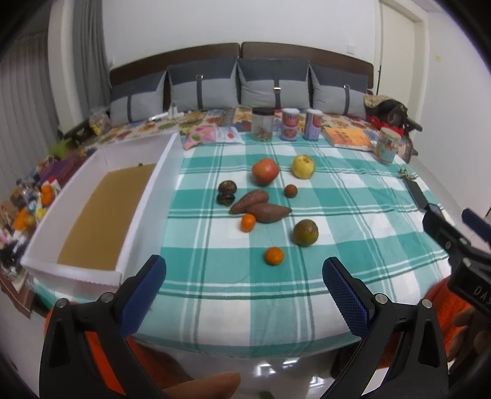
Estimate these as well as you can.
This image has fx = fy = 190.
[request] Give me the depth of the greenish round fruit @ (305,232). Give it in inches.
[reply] ~12.4 in.
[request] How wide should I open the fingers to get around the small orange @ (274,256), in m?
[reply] ~0.035 m.
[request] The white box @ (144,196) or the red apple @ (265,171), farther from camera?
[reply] The red apple.
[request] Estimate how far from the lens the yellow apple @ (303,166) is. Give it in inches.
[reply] ~18.5 in.
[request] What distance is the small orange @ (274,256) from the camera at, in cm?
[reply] ~30.1 cm.
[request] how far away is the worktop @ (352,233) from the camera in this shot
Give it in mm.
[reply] ~350 mm.
